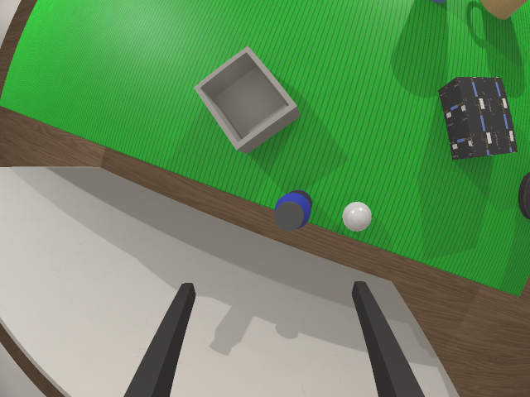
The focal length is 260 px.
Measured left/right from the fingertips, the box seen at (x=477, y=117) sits 28.8 centimetres right.
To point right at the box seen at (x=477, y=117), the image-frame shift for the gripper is up.
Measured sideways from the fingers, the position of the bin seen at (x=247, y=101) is 4.0 centimetres left.
